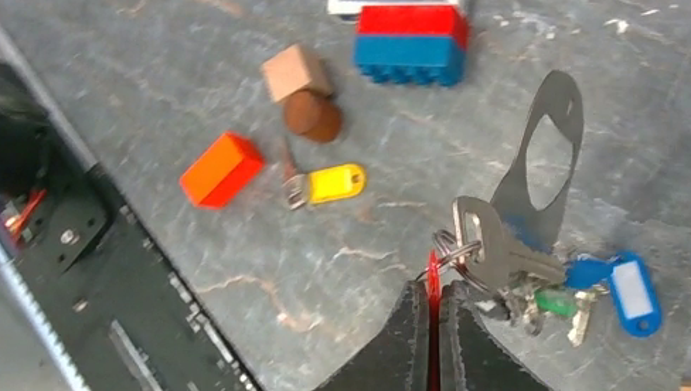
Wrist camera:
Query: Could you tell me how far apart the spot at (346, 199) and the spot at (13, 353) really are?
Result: About 32.2 cm, straight-line.
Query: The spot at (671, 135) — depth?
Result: About 32.3 cm from the camera.
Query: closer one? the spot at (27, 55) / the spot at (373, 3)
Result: I'd say the spot at (373, 3).
